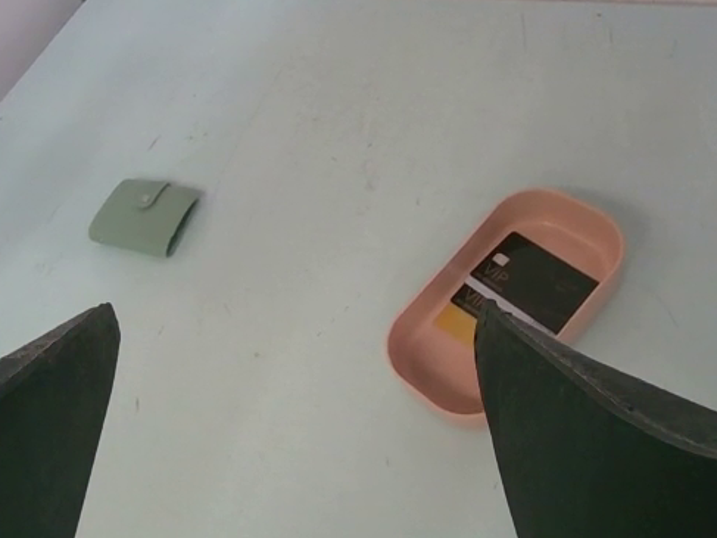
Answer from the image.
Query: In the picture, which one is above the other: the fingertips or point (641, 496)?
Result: The fingertips.
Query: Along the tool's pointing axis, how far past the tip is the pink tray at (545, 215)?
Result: 25.1 cm.
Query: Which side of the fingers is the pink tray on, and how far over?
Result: 19.4 cm right.
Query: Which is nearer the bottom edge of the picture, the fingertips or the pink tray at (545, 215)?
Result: The fingertips.
